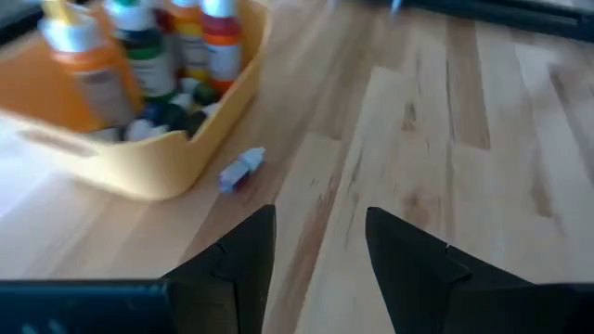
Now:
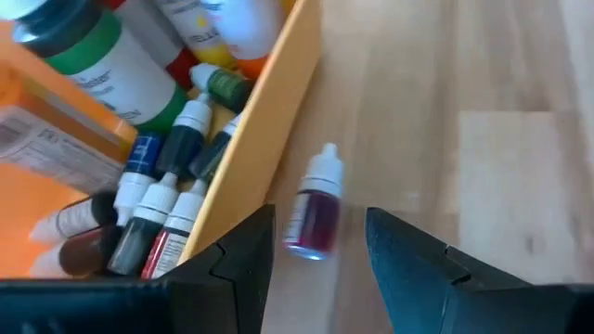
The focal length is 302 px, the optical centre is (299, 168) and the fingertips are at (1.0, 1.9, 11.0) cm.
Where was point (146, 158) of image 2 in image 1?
[154, 115]
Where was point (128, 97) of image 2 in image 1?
[156, 81]
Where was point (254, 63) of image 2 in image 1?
[219, 85]
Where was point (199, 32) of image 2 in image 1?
[196, 61]
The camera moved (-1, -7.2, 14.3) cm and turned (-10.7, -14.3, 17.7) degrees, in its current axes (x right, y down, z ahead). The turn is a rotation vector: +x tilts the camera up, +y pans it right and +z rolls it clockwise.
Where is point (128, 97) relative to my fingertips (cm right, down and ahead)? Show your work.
In image 1: (156, 81)
Lens distortion: small
Without the rotation = (156, 81) rotated by (10.7, 14.3, -17.7) degrees = (207, 64)
Shift in x = 207 - 128 = 79 px
Pixels from centre = 207 - 299 = -92 px
Depth = (focal length * move right - pixels from centre * move ahead) / shift = (302 * (-1) - (-92) * 14.3) / 79 = (-302 - (-1315.6)) / 79 = 1013.6 / 79 = 12.8 cm
Right of the camera = (x - centre x) * depth / focal length = (128 - 299) * 12.8 / 302 = -7.2 cm
Down from the camera = (y - centre y) * depth / focal length = (97 - 168) * 12.8 / 302 = -3.0 cm
Offset = (right, down, depth) - fingertips = (-7.2, -3.0, 12.8) - (1.0, 1.9, 11.0) = (-8.2, -4.9, 1.8) cm
Between the fingers? no
